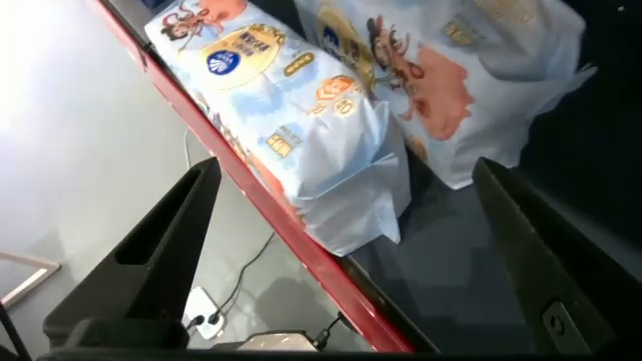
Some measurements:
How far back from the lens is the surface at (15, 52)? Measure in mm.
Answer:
2202 millimeters
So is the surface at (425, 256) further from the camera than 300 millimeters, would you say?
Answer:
nope
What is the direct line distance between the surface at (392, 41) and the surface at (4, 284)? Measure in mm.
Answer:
2108 millimeters
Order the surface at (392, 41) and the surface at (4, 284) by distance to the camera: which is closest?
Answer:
the surface at (392, 41)
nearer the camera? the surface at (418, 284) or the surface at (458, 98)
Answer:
the surface at (458, 98)
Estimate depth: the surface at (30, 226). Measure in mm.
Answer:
1622 millimeters
